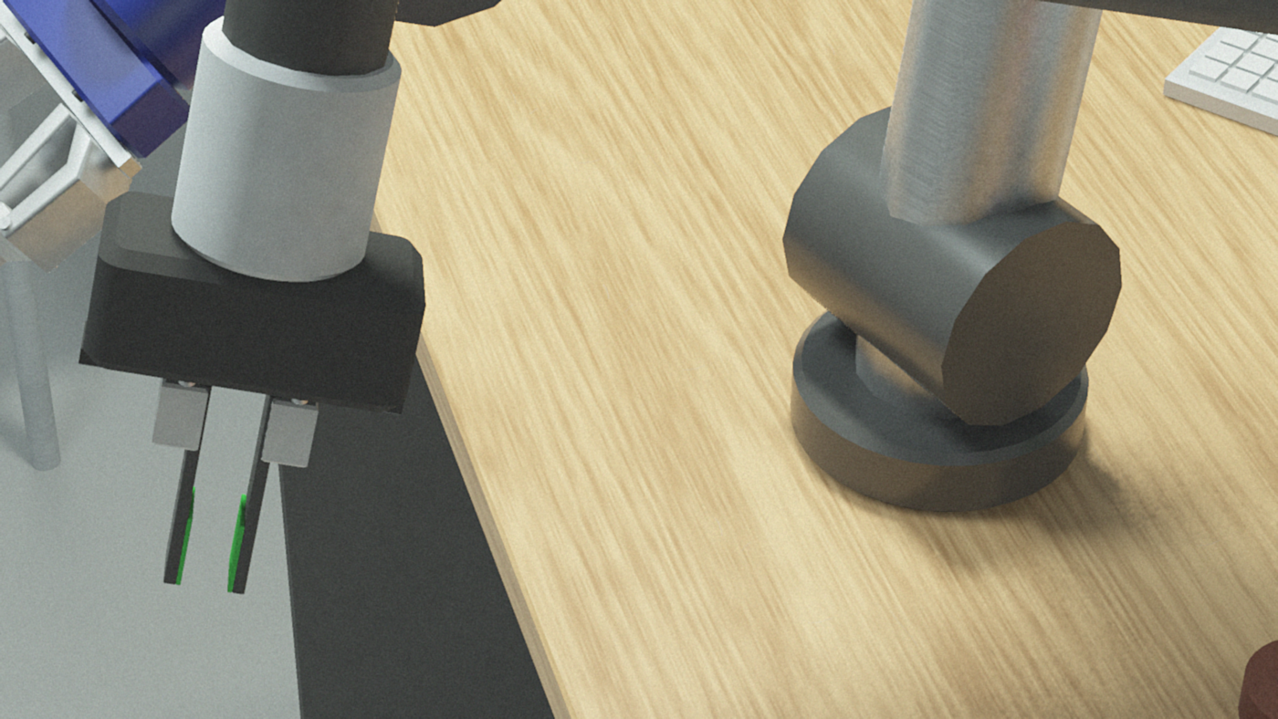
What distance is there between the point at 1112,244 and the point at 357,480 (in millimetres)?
926

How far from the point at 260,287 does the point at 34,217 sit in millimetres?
127

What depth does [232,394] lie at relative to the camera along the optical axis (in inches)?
110.08

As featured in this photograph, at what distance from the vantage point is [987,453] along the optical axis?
51.51 inches

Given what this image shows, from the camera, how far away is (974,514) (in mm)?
1328

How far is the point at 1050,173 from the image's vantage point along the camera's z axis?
126.4 centimetres

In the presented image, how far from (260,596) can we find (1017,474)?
1.361 m

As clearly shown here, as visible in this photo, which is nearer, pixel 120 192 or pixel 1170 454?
pixel 120 192

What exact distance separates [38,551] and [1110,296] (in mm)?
1522

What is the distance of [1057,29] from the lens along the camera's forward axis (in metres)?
1.216

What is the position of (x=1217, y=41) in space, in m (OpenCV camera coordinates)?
(0.325, -0.179, 1.626)

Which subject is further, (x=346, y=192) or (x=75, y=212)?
(x=75, y=212)

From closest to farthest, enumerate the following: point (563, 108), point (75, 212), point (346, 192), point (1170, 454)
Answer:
point (346, 192) < point (75, 212) < point (1170, 454) < point (563, 108)

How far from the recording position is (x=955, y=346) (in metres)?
1.259

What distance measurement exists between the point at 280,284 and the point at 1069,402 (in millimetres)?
575

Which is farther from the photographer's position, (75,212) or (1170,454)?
(1170,454)

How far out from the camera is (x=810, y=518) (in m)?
1.324

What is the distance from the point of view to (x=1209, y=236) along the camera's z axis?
1.502m

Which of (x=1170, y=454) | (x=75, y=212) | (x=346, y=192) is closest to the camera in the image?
(x=346, y=192)

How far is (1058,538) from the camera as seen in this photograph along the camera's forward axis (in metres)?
1.315

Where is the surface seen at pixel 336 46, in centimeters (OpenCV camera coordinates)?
(-8.6, -8.9, 81.9)

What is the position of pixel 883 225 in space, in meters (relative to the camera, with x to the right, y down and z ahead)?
(0.108, -0.059, 1.286)

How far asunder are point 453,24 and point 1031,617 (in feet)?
1.856
